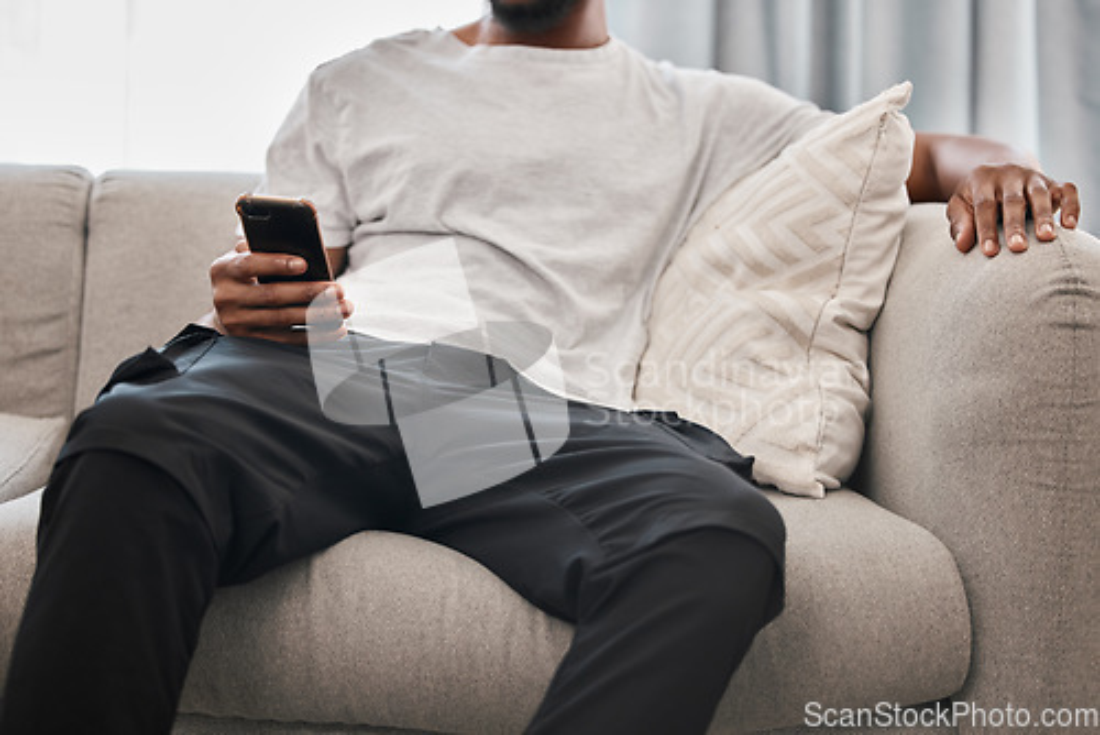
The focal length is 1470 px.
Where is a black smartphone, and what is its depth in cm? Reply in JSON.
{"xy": [284, 234], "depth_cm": 144.3}
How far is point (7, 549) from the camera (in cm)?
138.3
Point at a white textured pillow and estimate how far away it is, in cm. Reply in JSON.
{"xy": [788, 300], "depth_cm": 161.5}
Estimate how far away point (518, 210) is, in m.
1.661
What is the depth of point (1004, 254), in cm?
144.5
